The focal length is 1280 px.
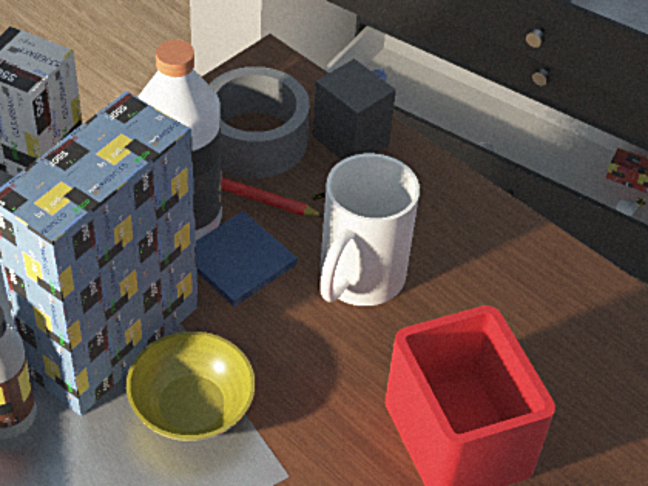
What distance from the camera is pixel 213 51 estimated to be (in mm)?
2387

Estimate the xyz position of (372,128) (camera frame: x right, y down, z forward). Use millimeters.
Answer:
(44, -103, 1166)

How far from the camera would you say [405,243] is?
1040mm

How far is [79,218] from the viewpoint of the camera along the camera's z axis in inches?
33.44

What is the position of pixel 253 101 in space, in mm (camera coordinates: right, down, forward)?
(-67, -135, 1214)

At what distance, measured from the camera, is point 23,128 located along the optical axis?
1.095 m

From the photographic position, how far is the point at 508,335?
96.2 cm

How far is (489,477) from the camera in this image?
0.956 metres

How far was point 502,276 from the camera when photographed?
1.109 metres

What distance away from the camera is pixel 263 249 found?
43.44 inches

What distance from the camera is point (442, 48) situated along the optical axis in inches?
84.55

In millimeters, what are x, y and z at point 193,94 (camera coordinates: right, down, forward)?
(-103, -117, 1008)
